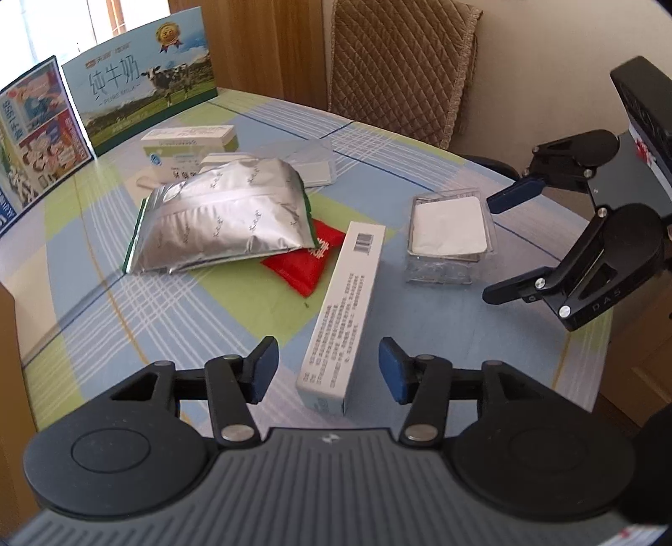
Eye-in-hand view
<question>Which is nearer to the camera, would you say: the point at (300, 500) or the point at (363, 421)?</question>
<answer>The point at (300, 500).</answer>
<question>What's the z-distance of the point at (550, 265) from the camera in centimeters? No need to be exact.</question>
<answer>23 cm.</answer>
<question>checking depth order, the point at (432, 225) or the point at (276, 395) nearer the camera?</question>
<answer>The point at (276, 395).</answer>
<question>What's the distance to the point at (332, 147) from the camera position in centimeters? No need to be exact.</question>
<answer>37 cm.</answer>
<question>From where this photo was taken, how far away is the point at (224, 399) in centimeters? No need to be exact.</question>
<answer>8 cm.</answer>
